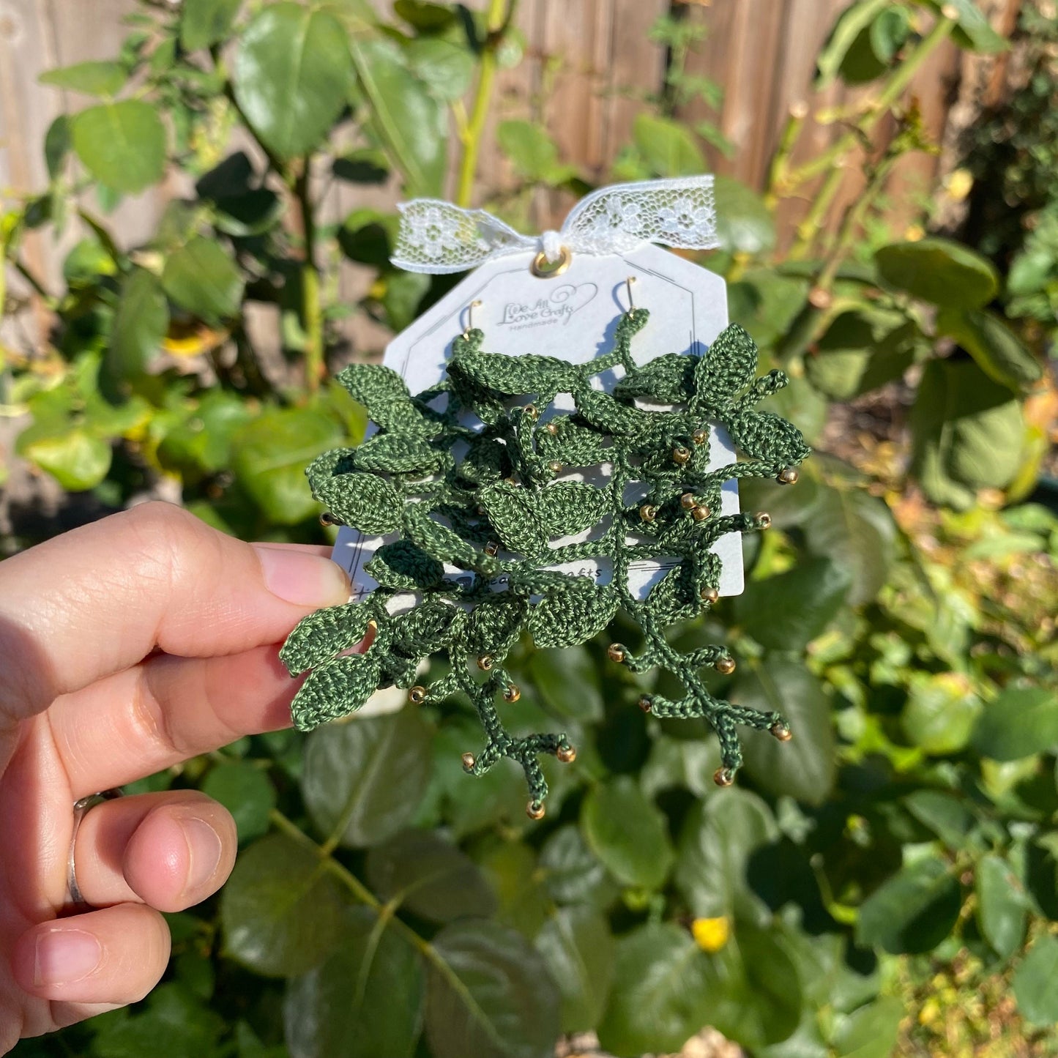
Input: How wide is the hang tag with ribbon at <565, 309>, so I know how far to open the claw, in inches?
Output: 2.1 inches
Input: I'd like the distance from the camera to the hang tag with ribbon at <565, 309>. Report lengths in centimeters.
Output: 16.1 centimeters
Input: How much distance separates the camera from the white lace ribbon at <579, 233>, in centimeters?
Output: 16.2 centimeters
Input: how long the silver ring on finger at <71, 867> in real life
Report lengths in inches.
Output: 0.7 inches
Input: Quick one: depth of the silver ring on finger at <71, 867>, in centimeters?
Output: 17.4 centimeters
